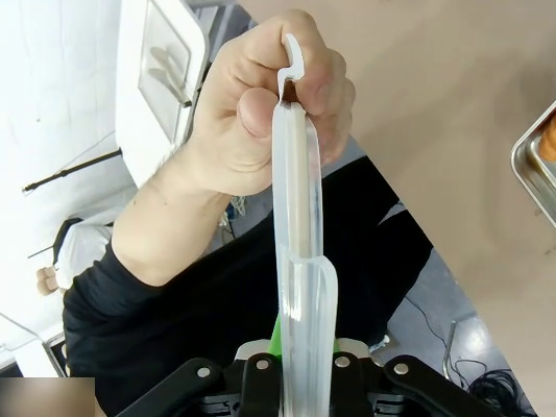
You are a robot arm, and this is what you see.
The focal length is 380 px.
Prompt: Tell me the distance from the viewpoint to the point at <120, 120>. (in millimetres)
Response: 1657 millimetres

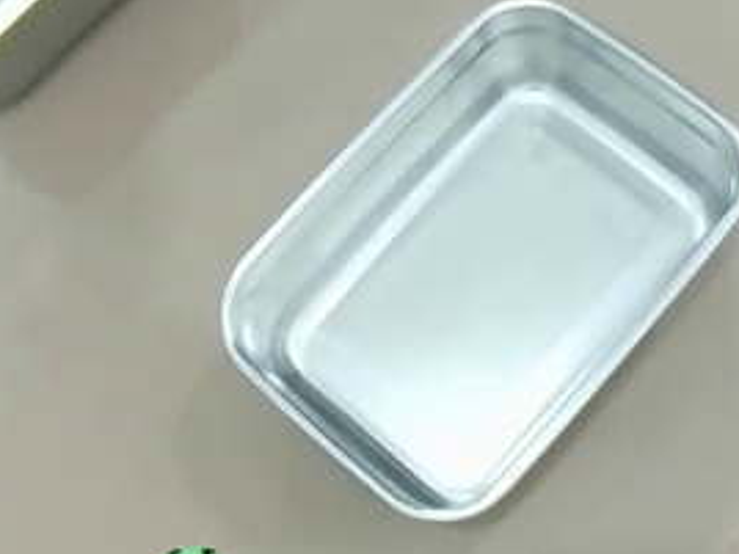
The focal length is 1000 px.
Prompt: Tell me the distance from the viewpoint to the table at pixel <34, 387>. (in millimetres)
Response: 430 millimetres

